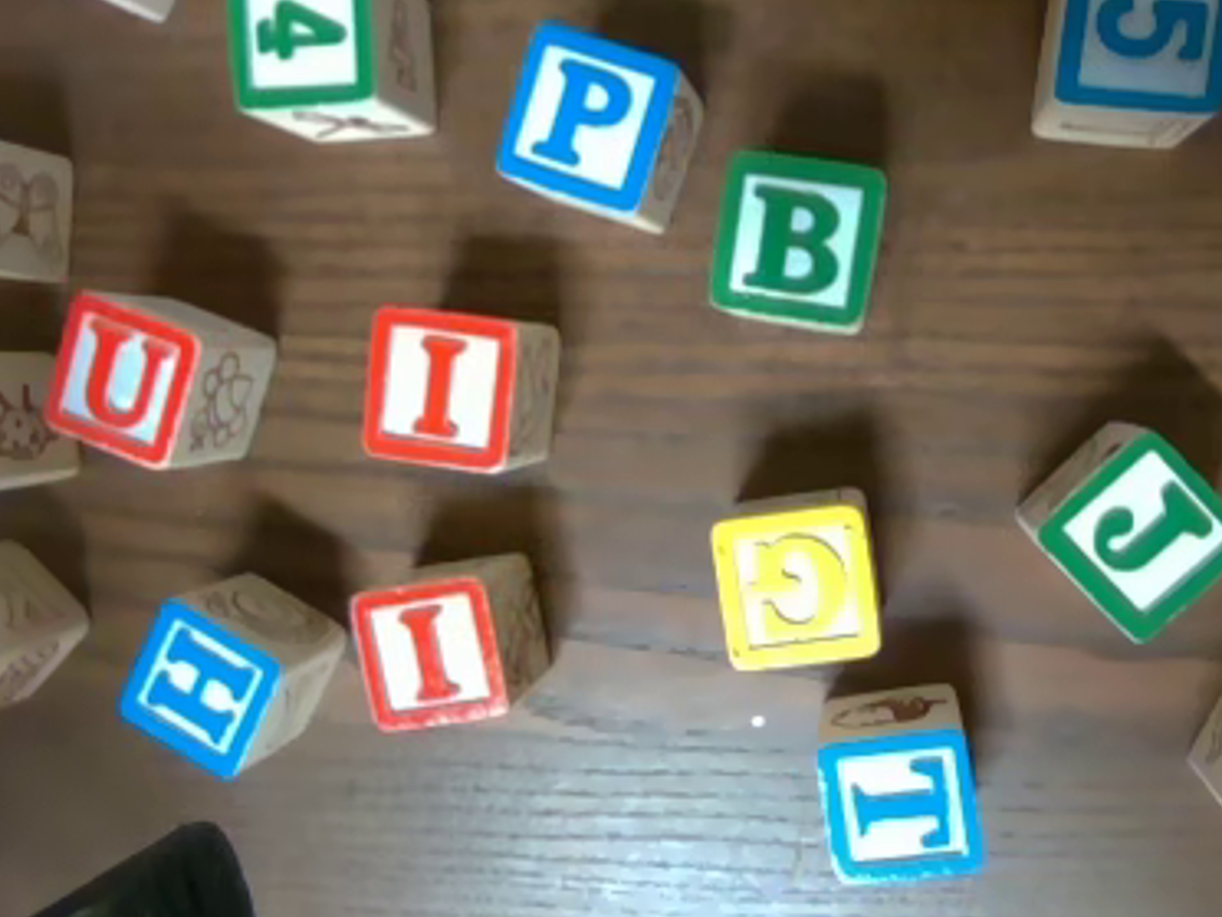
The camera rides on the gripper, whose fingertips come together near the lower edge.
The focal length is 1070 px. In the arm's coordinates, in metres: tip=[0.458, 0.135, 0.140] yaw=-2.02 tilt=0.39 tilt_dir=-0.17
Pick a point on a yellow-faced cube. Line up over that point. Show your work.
Yellow-faced cube: at (790, 543)
Where the gripper would land: (824, 639)
Gap right in the image ≈ -0.007 m
Gap up in the image ≈ 0.019 m
Image right, in the arm's axes = (cos(yaw), sin(yaw)) = (cos(-2.02), sin(-2.02)) = (-0.434, -0.901)
Image up, in the arm's axes = (-sin(yaw), cos(yaw)) = (0.901, -0.434)
Move = gap right · image right + gap up · image up = -0.007 · (-0.434, -0.901) + 0.019 · (0.901, -0.434) = (0.020, -0.002) m
New position = tip + move = (0.458, 0.135) + (0.020, -0.002) = (0.478, 0.133) m
Length of the move = √(0.020² + (-0.002)²) = 0.02010 m
Lined up before the move (within 0.02 m)? 0.02010 ≥ 0.02, so no
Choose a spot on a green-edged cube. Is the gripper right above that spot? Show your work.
Green-edged cube: at (799, 241)
Where the gripper would land: (824, 639)
Gap right in the image ≈ -0.005 m
Gap up in the image ≈ 0.077 m
Image right, in the arm's axes = (cos(yaw), sin(yaw)) = (cos(-2.02), sin(-2.02)) = (-0.434, -0.901)
Image up, in the arm's axes = (-sin(yaw), cos(yaw)) = (0.901, -0.434)
Move = gap right · image right + gap up · image up = -0.005 · (-0.434, -0.901) + 0.077 · (0.901, -0.434) = (0.072, -0.029) m
New position = tip + move = (0.458, 0.135) + (0.072, -0.029) = (0.530, 0.106) m
Length of the move = √(0.072² + (-0.029)²) = 0.078 m
Lined up (within 0.02 m)? 0.078 ≥ 0.02, so no
